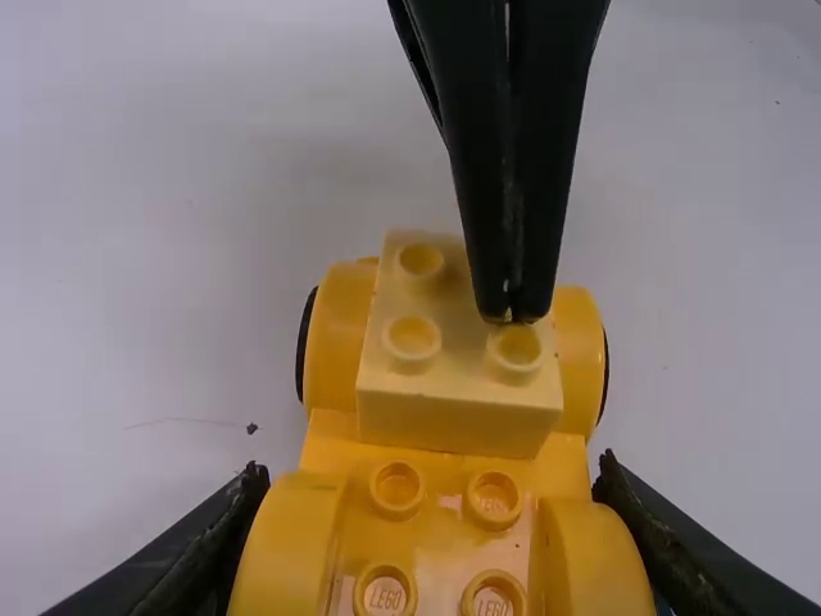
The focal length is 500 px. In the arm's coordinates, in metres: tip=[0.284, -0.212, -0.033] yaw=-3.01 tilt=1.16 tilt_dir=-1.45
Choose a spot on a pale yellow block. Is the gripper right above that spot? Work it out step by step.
Pale yellow block: pixel (458, 416)
Going straight down, the gripper lands at: (424, 494)
Gap right in the picture ≈ 0.006 m
Gap up in the picture ≈ 0.004 m
Picture right, in the arm's axes = (cos(yaw), sin(yaw)) = (cos(-3.01), sin(-3.01)) = (-0.991, -0.131)
Picture up, in the arm's axes = (-sin(yaw), cos(yaw)) = (0.131, -0.991)
Move = gap right × picture right + gap up × picture up = 0.006 × (-0.991, -0.131) + 0.004 × (0.131, -0.991) = (-0.005, -0.005) m
Target = tip + move = (0.284, -0.212) + (-0.005, -0.005) = (0.279, -0.217) m
Length of the move = √((-0.005)² + (-0.005)²) = 0.007 m
Lined up (within 0.02 m)? 0.007 < 0.02, so yes
